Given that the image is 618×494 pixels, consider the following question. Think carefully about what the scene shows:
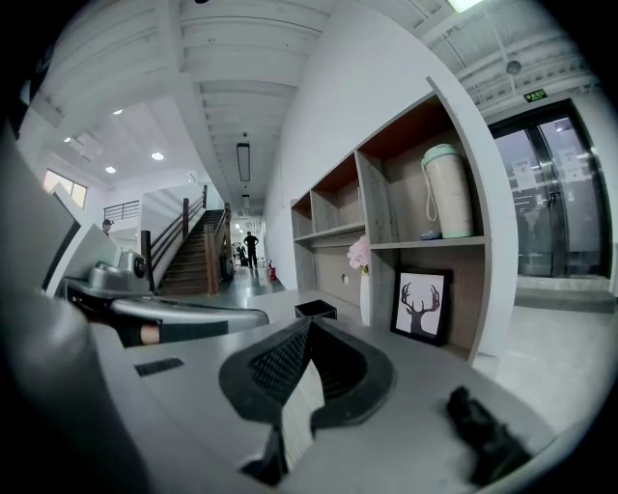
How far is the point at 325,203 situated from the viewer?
0.66 metres

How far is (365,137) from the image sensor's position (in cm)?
48.4

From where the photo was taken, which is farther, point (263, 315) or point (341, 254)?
point (341, 254)

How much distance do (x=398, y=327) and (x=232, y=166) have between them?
3.60m

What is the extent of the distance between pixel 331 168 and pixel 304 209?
487 millimetres

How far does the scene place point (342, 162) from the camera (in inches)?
16.66

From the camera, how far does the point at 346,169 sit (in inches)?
18.29

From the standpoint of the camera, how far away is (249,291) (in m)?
2.44

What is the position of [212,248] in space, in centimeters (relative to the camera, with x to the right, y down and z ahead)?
(-184.1, 2.3, 235.6)

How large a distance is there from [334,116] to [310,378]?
1.10 m

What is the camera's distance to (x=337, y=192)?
2.197 feet

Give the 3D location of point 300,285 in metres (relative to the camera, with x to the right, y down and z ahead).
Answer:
(-0.082, 0.243, 0.913)

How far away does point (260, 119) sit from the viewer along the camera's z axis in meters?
1.61

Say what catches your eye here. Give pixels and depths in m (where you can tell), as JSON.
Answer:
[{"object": "green sign", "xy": [533, 96]}, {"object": "box", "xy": [316, 310], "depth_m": 0.421}]

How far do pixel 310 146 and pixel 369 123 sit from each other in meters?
0.65

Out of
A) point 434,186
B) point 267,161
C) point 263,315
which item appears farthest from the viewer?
point 267,161

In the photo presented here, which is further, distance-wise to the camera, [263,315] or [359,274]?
[359,274]

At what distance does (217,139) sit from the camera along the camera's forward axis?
5.905ft
